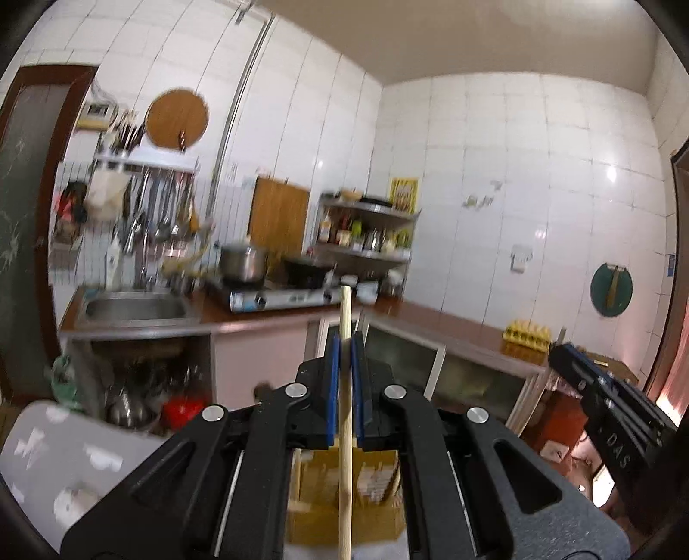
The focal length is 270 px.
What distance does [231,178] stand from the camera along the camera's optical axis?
138.7 centimetres

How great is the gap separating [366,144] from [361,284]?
1251mm

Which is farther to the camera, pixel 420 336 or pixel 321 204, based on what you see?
pixel 321 204

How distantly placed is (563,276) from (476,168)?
38.07 inches

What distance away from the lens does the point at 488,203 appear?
1609 mm

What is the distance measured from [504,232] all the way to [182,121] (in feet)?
6.784

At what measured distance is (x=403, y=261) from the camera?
6.520 ft

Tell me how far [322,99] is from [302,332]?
5.524 feet

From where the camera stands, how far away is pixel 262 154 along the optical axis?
1499 mm

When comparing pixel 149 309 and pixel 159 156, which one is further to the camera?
pixel 159 156

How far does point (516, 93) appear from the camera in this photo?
135.0 centimetres

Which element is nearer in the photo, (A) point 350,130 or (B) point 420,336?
(B) point 420,336

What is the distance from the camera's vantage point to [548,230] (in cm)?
132.9

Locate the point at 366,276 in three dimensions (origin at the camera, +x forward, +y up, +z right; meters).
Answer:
(2.169, -0.014, 0.180)

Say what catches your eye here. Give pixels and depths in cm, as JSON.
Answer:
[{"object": "yellow slotted holder", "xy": [375, 474], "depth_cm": 28.3}]

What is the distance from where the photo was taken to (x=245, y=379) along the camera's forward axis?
111.2 cm

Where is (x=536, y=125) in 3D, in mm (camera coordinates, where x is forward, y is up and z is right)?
(1302, 1065, 1368)

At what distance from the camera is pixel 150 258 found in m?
1.088
